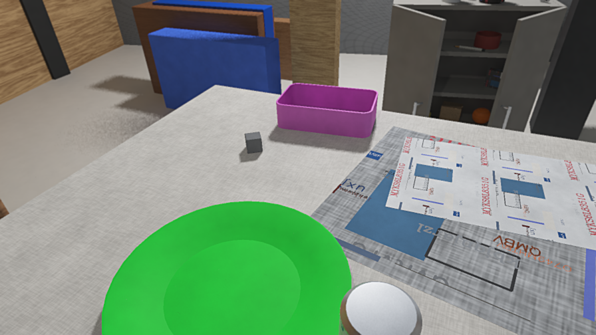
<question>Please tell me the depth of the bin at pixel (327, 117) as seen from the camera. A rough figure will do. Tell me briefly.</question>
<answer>About 0.69 meters.</answer>
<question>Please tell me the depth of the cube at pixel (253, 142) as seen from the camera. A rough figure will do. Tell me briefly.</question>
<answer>About 0.65 meters.</answer>
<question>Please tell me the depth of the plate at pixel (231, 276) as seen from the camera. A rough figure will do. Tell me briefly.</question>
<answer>About 0.43 meters.</answer>
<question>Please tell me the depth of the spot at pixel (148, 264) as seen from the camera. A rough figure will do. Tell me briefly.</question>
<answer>About 0.44 meters.</answer>
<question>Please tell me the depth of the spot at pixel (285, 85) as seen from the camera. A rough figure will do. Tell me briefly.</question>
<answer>About 2.58 meters.</answer>
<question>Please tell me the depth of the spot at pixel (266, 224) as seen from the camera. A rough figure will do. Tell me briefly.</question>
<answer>About 0.49 meters.</answer>
